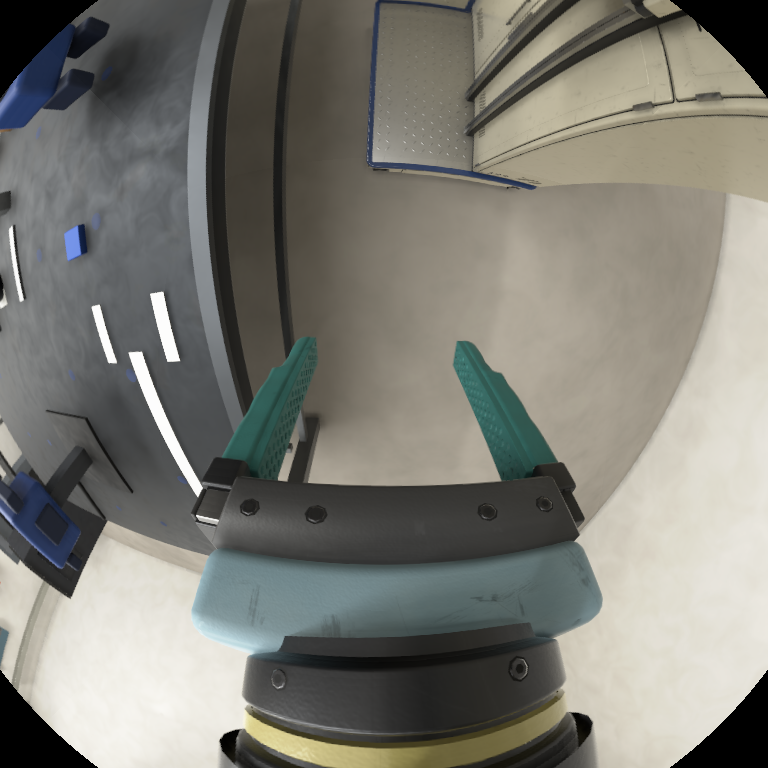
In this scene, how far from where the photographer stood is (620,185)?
31.31 inches

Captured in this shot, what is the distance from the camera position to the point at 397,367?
4.289 ft

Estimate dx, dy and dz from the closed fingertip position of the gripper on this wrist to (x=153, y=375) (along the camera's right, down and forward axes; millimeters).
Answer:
(-426, 4, 246)

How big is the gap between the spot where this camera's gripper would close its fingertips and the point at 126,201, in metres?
0.480

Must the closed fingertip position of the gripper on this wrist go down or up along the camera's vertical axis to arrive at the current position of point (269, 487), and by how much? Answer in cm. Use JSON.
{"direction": "down", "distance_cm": 4.3}

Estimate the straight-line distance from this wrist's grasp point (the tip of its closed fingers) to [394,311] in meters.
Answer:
1.039

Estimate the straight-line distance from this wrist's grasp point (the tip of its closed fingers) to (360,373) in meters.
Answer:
1.158

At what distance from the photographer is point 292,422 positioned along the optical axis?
0.113m

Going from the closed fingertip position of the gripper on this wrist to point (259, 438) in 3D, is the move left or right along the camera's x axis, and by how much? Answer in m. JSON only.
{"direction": "left", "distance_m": 0.042}

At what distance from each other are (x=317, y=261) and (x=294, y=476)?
0.873 m

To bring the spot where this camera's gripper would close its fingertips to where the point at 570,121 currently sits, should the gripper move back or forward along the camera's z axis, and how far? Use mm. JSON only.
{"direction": "forward", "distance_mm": 77}

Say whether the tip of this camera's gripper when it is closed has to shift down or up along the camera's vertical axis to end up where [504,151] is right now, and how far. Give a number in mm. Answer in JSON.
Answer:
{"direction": "up", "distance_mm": 528}

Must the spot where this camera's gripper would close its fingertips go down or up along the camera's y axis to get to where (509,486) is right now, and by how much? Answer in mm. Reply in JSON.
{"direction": "down", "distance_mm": 44}

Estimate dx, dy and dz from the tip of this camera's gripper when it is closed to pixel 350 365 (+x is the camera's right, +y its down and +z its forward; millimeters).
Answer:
(-153, -64, 1130)

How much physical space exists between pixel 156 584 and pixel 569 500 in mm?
5321

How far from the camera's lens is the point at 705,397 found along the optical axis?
113.6 centimetres

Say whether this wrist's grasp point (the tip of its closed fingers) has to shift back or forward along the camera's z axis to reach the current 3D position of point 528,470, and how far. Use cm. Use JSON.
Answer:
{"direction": "back", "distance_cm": 8.7}

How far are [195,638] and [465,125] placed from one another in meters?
5.300

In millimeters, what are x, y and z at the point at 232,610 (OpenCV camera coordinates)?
(-26, 39, 34)

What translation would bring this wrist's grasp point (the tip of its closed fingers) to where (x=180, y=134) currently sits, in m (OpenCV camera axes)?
(-0.279, -0.320, 0.047)
